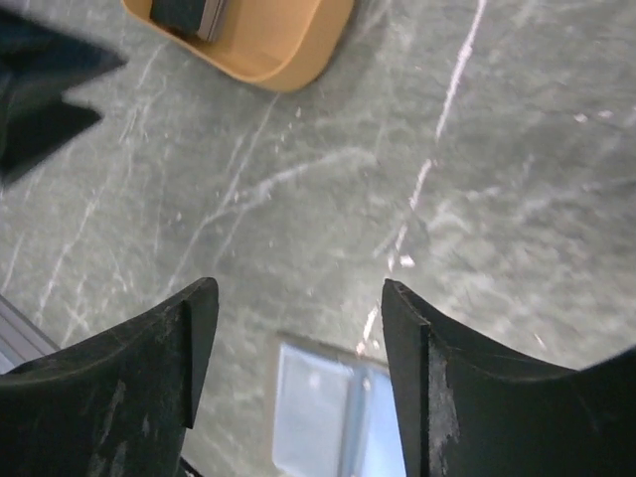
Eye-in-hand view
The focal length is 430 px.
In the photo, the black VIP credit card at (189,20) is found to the left of the gripper.
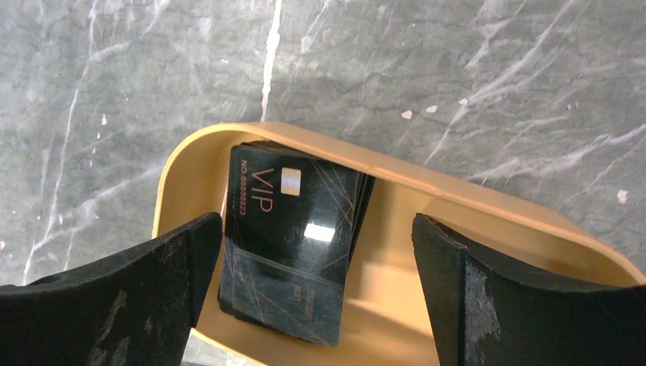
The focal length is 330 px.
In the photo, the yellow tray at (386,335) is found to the right of the gripper.
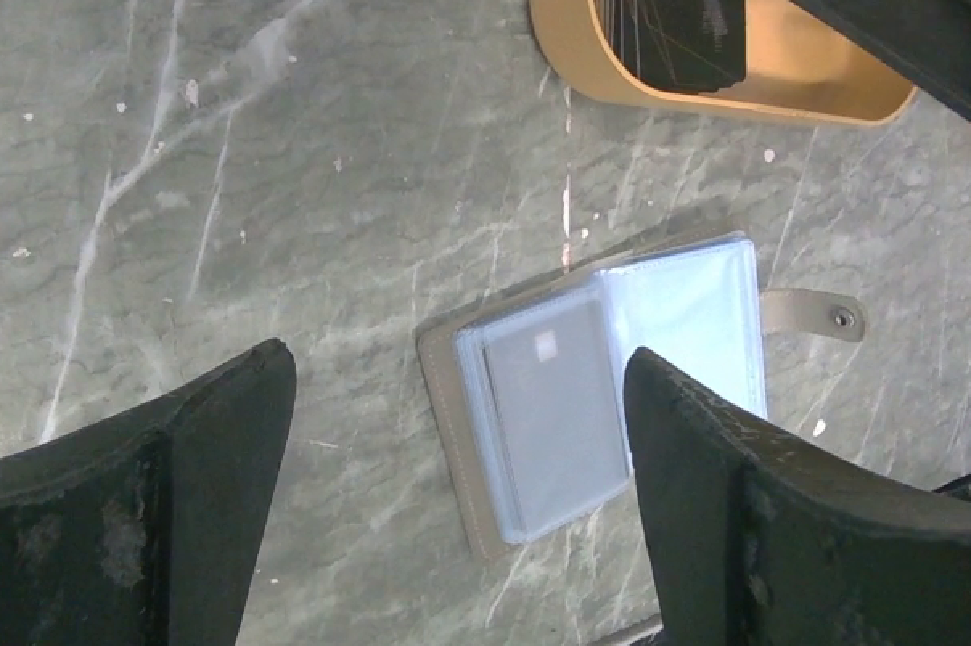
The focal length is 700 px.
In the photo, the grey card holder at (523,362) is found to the right of the gripper.
